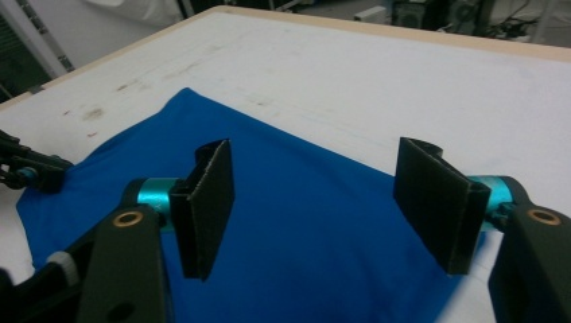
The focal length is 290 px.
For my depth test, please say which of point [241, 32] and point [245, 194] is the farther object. point [241, 32]
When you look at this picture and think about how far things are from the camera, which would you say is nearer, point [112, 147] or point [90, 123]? point [112, 147]
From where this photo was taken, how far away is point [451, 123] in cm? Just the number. 25.9
